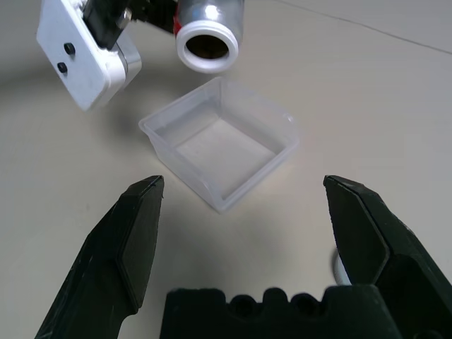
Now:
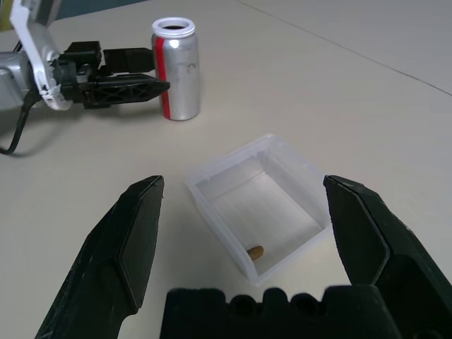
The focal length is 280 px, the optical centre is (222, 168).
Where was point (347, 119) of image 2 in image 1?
[293, 59]
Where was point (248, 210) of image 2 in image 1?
[208, 151]
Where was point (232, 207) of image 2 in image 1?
[192, 151]
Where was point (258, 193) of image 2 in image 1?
[216, 135]
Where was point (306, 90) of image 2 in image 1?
[253, 37]
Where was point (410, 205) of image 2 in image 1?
[356, 125]
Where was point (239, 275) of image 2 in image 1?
[205, 207]
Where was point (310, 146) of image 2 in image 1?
[261, 87]
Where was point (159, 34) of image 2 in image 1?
out of view
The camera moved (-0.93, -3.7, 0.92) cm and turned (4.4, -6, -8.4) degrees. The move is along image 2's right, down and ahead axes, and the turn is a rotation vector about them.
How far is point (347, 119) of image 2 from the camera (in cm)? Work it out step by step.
Match in image 1: (293, 59)
Lens distortion: small
Without the rotation = (293, 59) rotated by (-4.4, 6, 8.4) degrees = (337, 93)
Parallax in y = 93 − 119 = -26 px
Pixels from centre = 93 − 168 = -75 px
Depth = (focal length × move down − pixels from centre × move ahead) / parallax = (280 × (-3.7) − (-75) × 0.92) / (-26) = (-1036 − (-69)) / (-26) = -967 / (-26) = 37.2 cm
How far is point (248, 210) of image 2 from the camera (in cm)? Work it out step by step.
Match in image 1: (208, 151)
Lens distortion: small
Without the rotation = (208, 151) rotated by (-4.4, 6, 8.4) degrees = (238, 173)
Parallax in y = 173 − 210 = -37 px
Pixels from centre = 173 − 168 = 5 px
Depth = (focal length × move down − pixels from centre × move ahead) / parallax = (280 × (-3.7) − 5 × 0.92) / (-37) = (-1036 − 4.6) / (-37) = -1040.6 / (-37) = 28.1 cm
